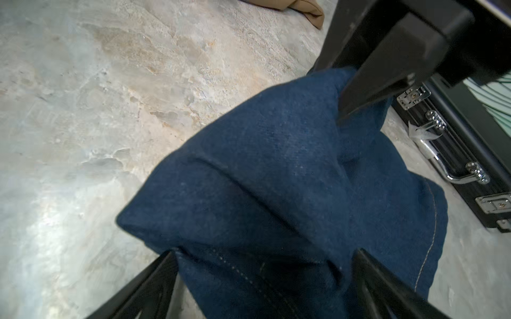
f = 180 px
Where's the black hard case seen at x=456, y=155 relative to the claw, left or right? right
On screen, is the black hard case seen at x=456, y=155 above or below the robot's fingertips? above
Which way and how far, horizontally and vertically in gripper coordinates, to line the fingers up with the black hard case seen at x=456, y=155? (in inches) right: 12.3; down: 1.3
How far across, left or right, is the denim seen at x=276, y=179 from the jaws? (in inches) right: 0.3
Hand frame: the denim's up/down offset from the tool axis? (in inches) up: 1.5
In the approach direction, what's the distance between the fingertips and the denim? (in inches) 0.6
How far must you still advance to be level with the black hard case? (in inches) 7.7
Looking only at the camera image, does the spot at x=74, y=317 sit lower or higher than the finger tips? lower
